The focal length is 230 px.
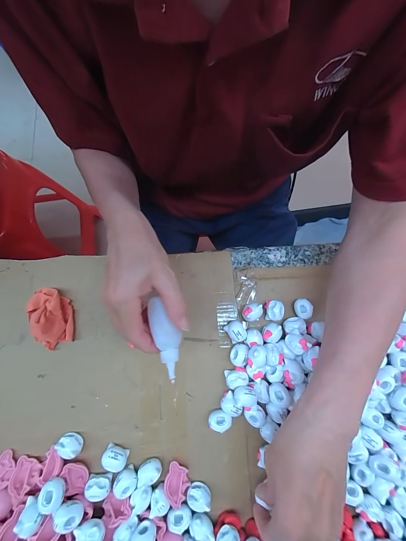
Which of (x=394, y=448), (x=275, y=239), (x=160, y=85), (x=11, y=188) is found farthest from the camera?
(x=11, y=188)

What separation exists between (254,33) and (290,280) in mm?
247

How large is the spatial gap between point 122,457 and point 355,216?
0.367m

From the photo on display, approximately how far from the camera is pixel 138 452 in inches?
10.26

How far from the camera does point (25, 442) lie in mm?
259

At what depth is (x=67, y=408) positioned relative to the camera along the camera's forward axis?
0.269m

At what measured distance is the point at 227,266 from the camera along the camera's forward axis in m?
0.310

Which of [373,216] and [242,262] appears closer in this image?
[373,216]

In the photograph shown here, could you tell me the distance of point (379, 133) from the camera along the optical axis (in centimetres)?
18.6

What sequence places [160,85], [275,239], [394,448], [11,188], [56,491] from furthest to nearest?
1. [11,188]
2. [275,239]
3. [394,448]
4. [56,491]
5. [160,85]

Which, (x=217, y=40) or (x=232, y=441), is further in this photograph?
(x=232, y=441)

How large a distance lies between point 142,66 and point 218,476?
41.3 cm

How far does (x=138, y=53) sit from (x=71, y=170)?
49.58 inches

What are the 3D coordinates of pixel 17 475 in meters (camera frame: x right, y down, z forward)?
(-0.198, 0.219, 0.244)

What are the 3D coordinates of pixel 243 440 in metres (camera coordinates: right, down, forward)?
(0.047, 0.199, 0.267)

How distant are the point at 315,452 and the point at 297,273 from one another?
0.647 ft

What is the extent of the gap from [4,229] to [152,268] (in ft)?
1.863

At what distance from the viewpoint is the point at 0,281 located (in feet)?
0.975

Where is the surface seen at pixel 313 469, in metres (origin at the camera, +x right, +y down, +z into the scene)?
(0.087, 0.158, 0.182)

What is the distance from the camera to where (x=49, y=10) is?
167mm

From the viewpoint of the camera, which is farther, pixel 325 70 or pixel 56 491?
pixel 56 491

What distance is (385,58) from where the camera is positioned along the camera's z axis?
0.164 metres

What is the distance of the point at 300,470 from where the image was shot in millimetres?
184
